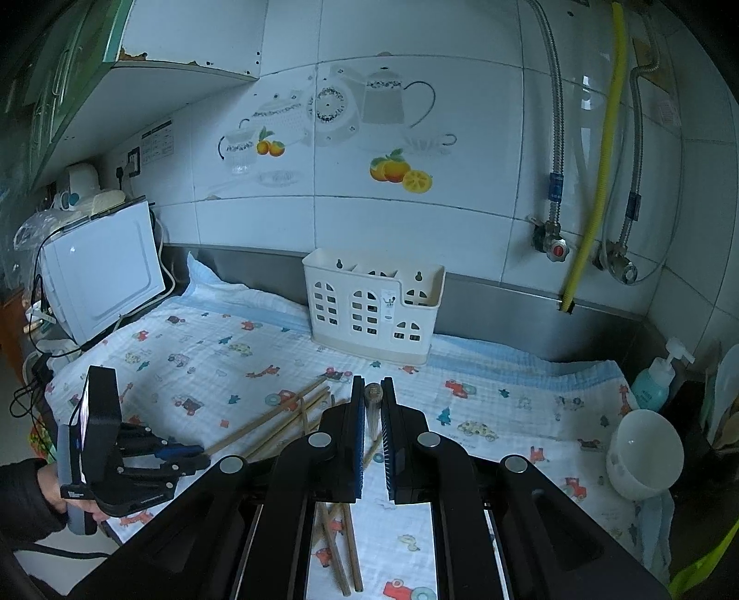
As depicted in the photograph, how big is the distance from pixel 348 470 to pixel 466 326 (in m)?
0.421

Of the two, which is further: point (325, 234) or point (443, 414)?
point (325, 234)

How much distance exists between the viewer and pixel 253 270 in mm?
548

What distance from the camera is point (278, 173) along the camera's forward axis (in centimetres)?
45.3

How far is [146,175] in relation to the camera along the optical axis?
543 mm

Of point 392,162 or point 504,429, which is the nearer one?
point 504,429

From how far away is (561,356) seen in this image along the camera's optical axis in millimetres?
421

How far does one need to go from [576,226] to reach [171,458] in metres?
0.615

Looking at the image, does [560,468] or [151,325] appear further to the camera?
[151,325]

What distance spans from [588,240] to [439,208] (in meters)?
0.245

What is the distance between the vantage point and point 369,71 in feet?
1.062

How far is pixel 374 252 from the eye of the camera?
476mm

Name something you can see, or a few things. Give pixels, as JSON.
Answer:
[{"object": "white bowl", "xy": [644, 454]}]

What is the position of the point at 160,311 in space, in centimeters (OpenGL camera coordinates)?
(-46.5, 0.5, -51.2)

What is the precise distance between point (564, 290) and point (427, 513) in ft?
1.301

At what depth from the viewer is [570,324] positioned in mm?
391

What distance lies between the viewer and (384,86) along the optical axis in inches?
13.06

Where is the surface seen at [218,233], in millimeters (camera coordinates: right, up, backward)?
(-338, 181, -560)
